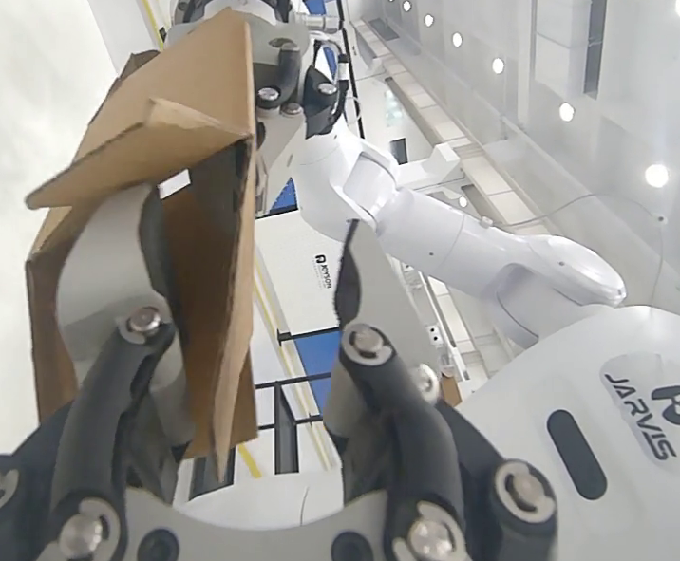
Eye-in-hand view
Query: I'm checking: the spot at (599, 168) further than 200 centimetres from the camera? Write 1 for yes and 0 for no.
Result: 1
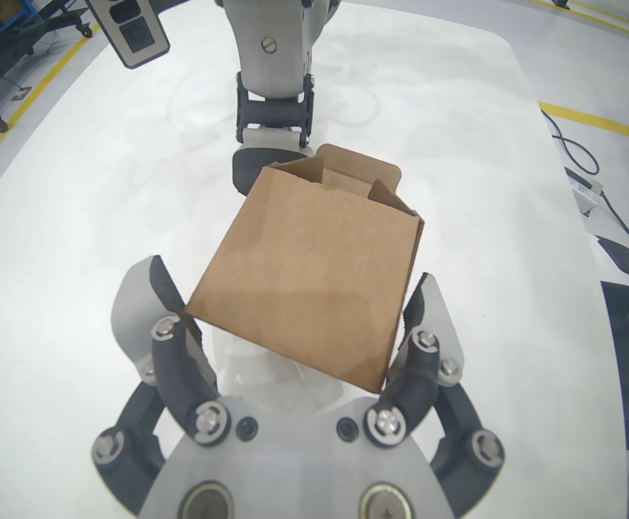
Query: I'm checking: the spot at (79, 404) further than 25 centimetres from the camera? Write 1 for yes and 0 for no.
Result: 0
